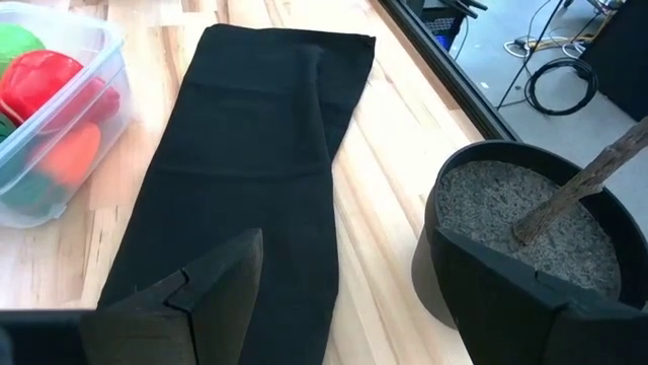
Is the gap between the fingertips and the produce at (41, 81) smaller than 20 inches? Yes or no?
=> Yes
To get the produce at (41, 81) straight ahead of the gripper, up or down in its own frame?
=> Up
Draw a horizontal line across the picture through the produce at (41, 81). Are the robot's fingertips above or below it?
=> Below
